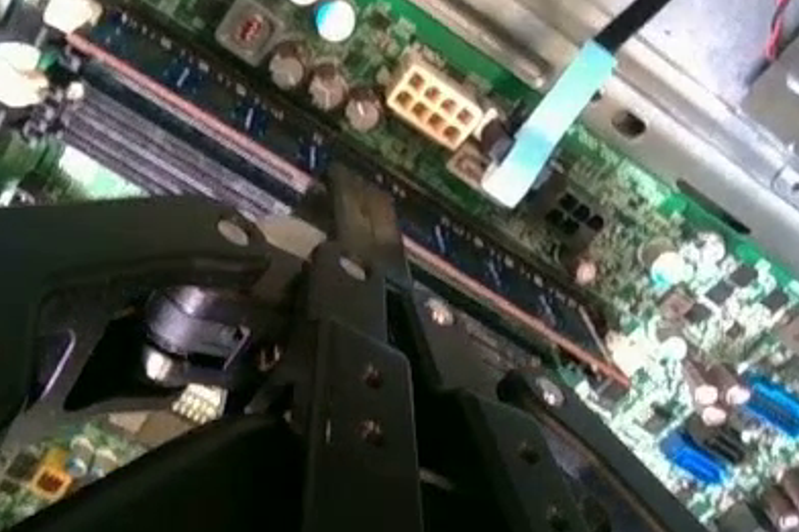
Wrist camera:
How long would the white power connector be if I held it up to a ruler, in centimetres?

2.1 centimetres.

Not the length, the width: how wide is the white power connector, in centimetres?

1.3 centimetres.

